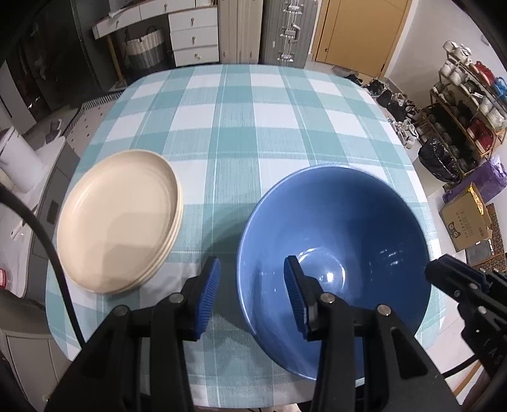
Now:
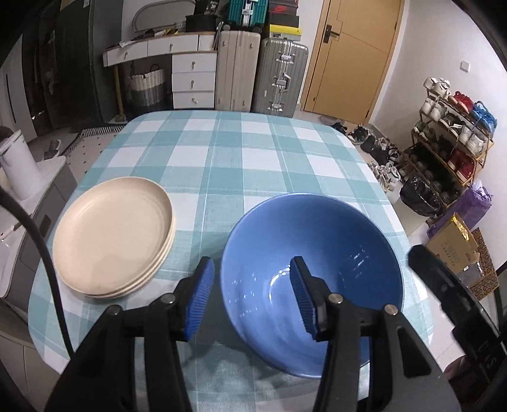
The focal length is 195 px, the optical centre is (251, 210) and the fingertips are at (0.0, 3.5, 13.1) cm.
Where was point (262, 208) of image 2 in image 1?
[283, 186]
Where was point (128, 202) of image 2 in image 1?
[129, 179]
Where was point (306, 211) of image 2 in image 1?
[329, 186]
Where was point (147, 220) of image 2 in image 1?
[152, 198]
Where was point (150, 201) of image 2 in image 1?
[153, 175]
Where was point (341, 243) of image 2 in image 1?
[366, 218]
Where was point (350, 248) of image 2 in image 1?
[375, 223]
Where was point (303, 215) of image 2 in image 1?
[326, 191]
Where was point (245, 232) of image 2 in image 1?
[263, 217]
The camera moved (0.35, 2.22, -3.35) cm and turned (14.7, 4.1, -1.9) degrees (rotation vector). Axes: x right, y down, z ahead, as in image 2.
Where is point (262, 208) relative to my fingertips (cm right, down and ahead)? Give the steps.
Same point in image 1: (283, 186)
Lens distortion: small
With the camera's turn undone = (283, 186) rotated by (-14.7, -4.1, 1.9) degrees = (269, 237)
Disparity in y = 237 - 208 = 29 px
Pixels from centre = 237 - 210 = 27 px
Depth = (focal length * move down - pixels from centre * move ahead) / disparity = (195 * 2.22 - 27 * (-3.35)) / 29 = (432.9 - (-90.45)) / 29 = 523.35 / 29 = 18.0 cm
Right of the camera = (x - centre x) * depth / focal length = (262 - 251) * 18.0 / 195 = 1.0 cm
Down from the camera = (y - centre y) * depth / focal length = (208 - 210) * 18.0 / 195 = -0.2 cm
From the fingertips = (right, down, depth) - fingertips = (1.0, -0.2, 18.0) - (0.0, 3.5, 13.1) = (1.0, -3.7, 4.9) cm
If I closed now, would that point be between the fingertips? no
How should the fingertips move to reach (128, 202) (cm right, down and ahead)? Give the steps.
Same point in image 1: (129, 179)
Lens distortion: too large to triangulate
Depth ≈ 26.1 cm
Right of the camera ≈ -19.3 cm
Down from the camera ≈ -1.3 cm
From the fingertips = (right, down, depth) - fingertips = (-19.3, -1.3, 26.1) - (0.0, 3.5, 13.1) = (-19.3, -4.8, 13.0) cm
If I closed now, would that point be between the fingertips? no
